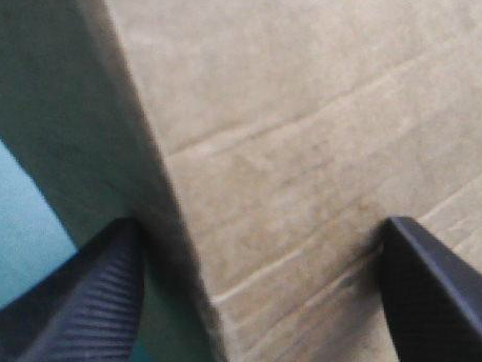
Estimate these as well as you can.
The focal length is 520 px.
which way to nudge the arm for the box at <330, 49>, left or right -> Confirmed: right.
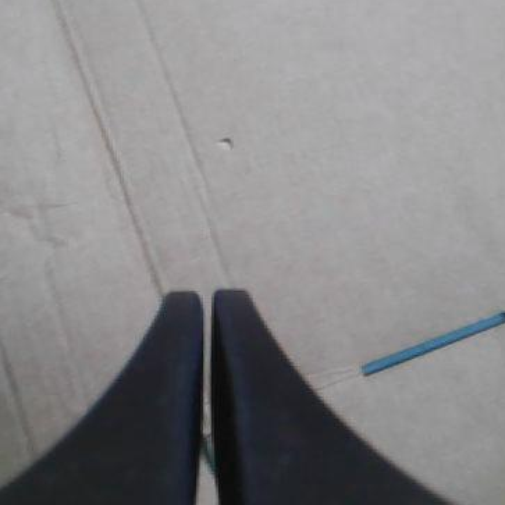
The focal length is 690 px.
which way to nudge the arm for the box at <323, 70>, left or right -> Confirmed: right.
